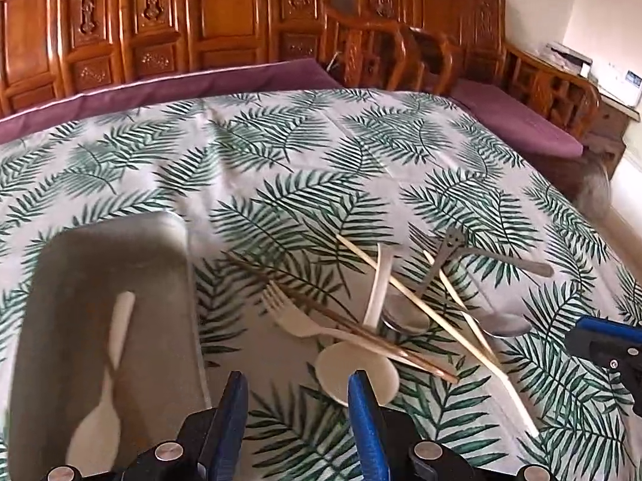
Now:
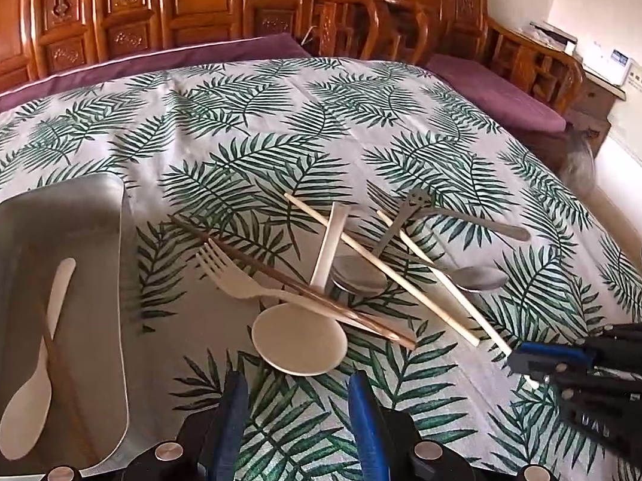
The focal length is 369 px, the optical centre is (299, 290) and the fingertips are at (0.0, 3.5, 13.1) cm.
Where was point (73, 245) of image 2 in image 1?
[131, 279]
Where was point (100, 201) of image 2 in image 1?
[159, 237]
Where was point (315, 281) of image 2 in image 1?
[368, 321]
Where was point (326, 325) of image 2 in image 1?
[380, 362]
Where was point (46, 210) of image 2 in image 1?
[102, 243]
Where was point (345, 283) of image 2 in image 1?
[394, 323]
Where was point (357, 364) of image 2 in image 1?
[405, 397]
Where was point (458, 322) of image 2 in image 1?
[488, 358]
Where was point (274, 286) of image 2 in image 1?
[329, 325]
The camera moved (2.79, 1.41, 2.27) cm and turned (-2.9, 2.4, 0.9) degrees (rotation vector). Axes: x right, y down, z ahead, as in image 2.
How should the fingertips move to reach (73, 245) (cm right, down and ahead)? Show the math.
Match in image 1: (131, 279)
Lens distortion: too large to triangulate
Depth by eye ≈ 25.0 cm
Right of the camera ≈ -17.8 cm
Down from the camera ≈ -3.5 cm
Offset = (right, down, depth) - fingertips = (-17.8, -3.5, 25.0) - (0.0, 3.5, 13.1) = (-17.8, -7.0, 11.9) cm
Is that point where the fingertips would close? no
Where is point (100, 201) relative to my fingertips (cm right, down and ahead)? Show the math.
Match in image 1: (159, 237)
Lens distortion: too large to triangulate
Depth by eye ≈ 24.4 cm
Right of the camera ≈ -15.1 cm
Down from the camera ≈ -6.7 cm
Offset = (right, down, depth) - fingertips = (-15.1, -6.7, 24.4) - (0.0, 3.5, 13.1) = (-15.1, -10.2, 11.3) cm
Is that point where the fingertips would close? no
